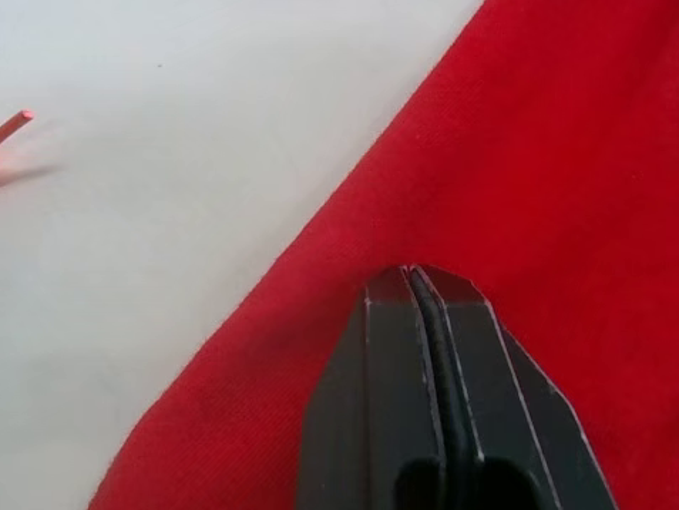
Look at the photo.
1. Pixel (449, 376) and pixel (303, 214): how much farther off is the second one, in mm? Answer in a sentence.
The extra depth of pixel (303, 214) over pixel (449, 376) is 36 mm.
